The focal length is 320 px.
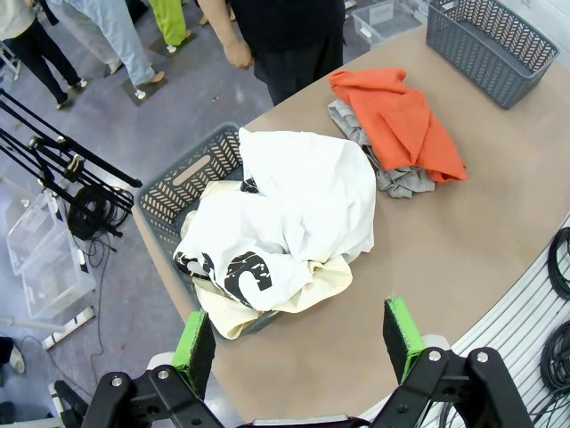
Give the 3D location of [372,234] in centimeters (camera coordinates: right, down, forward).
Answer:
(15.3, 3.5, 54.2)

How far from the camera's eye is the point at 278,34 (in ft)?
2.653

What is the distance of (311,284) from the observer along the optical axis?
0.407m

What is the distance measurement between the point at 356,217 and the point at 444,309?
0.247 m

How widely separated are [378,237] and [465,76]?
0.468m

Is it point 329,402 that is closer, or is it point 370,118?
point 329,402

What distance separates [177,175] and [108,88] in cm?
223.3

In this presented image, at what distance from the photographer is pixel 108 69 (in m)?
2.286

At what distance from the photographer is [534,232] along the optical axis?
0.497m

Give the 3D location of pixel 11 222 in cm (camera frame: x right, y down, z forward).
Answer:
(-216.7, 6.3, 190.4)

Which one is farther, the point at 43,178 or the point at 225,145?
the point at 43,178

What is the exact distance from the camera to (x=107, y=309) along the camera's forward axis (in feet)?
5.018

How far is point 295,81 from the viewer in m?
1.006

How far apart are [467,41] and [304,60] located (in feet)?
1.658

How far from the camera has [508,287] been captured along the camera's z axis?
1.567 ft

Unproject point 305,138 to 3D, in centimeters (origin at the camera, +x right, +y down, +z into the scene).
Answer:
(3.3, -11.9, 49.9)

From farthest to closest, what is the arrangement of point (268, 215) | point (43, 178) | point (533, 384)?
point (43, 178) > point (533, 384) > point (268, 215)

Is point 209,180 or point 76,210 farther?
point 76,210

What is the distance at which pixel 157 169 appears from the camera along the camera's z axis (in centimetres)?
177.6

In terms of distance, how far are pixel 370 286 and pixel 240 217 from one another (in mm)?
253

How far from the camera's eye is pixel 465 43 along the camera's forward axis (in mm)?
566

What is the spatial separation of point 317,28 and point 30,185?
8.034ft

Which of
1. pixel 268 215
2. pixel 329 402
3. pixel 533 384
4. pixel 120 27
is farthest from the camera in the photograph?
pixel 120 27
